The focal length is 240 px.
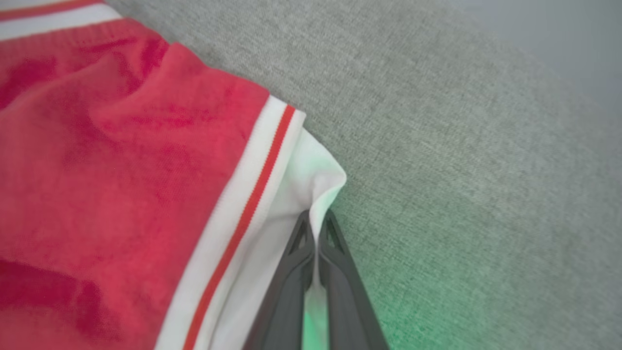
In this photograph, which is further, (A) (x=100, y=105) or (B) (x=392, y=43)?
(B) (x=392, y=43)

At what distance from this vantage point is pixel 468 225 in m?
0.112

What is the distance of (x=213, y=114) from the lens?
98mm

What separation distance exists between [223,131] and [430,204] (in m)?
0.098

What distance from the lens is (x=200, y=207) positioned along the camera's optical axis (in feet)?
0.297

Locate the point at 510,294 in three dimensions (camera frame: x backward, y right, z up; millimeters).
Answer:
(-110, 96, -57)

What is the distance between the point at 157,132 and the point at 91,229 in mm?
44

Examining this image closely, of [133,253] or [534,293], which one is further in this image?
[534,293]

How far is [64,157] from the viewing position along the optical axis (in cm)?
9.0

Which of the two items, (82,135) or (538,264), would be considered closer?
(82,135)

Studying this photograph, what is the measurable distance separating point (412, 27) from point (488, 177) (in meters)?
0.083

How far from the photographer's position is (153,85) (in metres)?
0.096

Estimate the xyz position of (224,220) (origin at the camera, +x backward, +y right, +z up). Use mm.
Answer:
(-90, -32, -17)

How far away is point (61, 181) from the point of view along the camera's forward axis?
0.089 metres

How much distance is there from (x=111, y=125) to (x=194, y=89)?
35 millimetres

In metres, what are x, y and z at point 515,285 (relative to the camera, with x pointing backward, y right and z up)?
(-0.111, 0.099, -0.053)

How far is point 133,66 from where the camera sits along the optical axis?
0.099m

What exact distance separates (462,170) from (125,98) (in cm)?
15.2

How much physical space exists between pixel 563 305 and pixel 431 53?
14.1 cm

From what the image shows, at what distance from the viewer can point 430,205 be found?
0.367 ft

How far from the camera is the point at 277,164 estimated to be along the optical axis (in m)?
0.095
